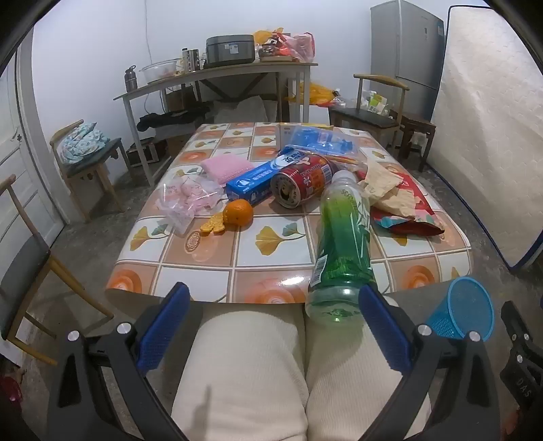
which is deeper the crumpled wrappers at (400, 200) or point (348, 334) The crumpled wrappers at (400, 200).
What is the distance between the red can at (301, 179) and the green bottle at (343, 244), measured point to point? 5 inches.
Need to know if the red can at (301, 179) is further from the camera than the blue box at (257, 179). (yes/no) No.
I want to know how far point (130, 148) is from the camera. 60 inches.
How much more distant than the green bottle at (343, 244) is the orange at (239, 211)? 4 inches.
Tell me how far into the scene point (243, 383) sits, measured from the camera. 7 inches.
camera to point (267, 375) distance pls 7 inches.
